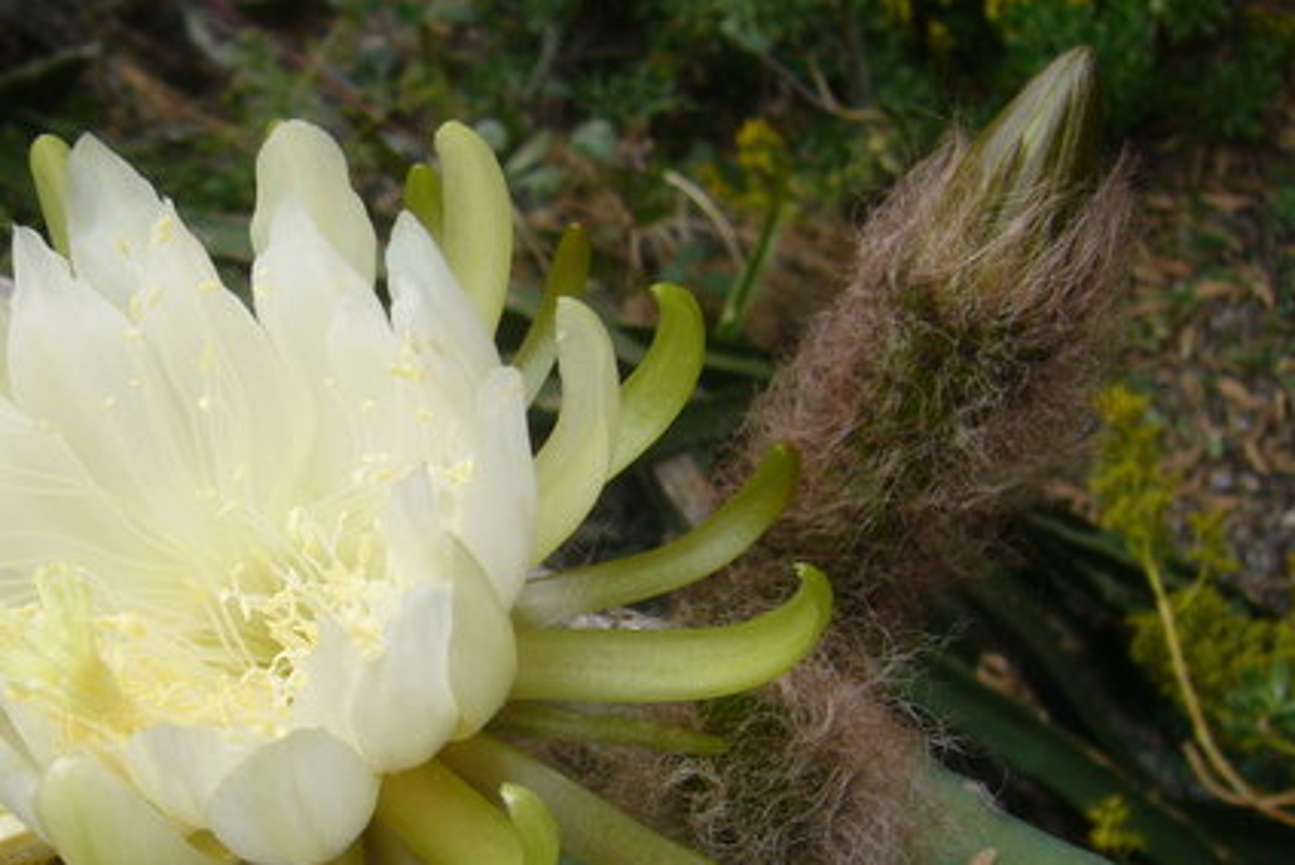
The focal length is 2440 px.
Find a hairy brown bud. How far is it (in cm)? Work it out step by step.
Position in the image: (948, 359)
Edge pixels: (844, 634), (1088, 59)
Size in the image = √((1088 − 844)² + (634 − 59)²) = 625 px
Physical size ≈ 12.0 cm
Depth = focal length × physical size / size in the image = 2440 × 12.0 / 625 = 46.8 cm
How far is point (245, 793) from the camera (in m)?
0.375
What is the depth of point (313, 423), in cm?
43.2
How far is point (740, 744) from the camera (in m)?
0.438
